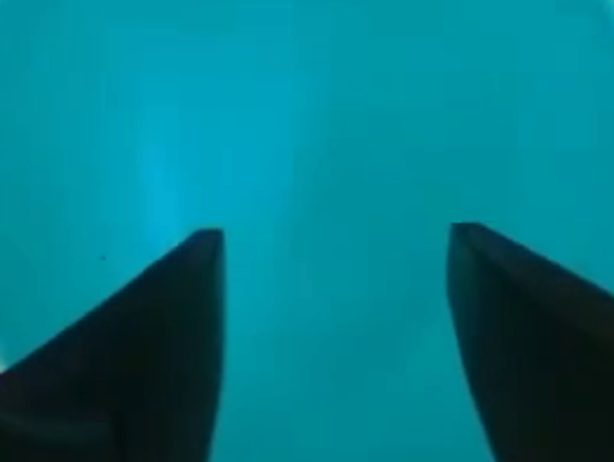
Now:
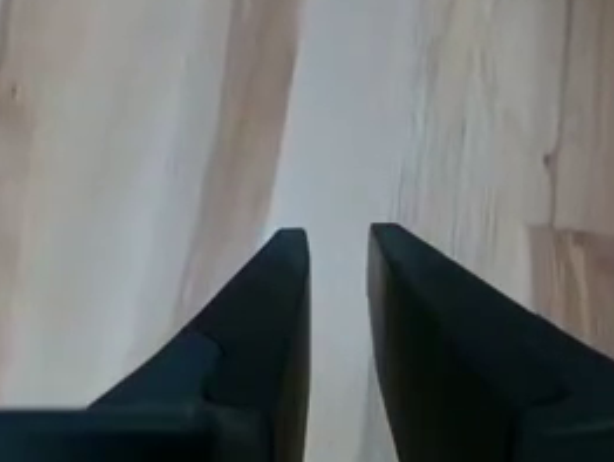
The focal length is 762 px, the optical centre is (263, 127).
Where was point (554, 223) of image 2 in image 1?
out of view
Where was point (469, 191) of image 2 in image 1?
out of view
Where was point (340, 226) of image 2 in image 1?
out of view
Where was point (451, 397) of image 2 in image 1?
on the gripper
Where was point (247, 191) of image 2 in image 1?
out of view
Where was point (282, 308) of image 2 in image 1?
on the gripper
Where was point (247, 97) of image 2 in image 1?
out of view
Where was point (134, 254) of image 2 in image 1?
out of view
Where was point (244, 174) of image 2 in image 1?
out of view
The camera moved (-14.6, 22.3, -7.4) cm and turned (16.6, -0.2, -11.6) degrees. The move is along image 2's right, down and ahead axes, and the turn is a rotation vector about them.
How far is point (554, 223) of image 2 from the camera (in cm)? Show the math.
In image 1: out of view, so can't triangulate
Estimated depth ≈ 26.2 cm
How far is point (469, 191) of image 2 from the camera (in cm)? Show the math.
In image 1: out of view, so can't triangulate
Estimated depth ≈ 27.0 cm
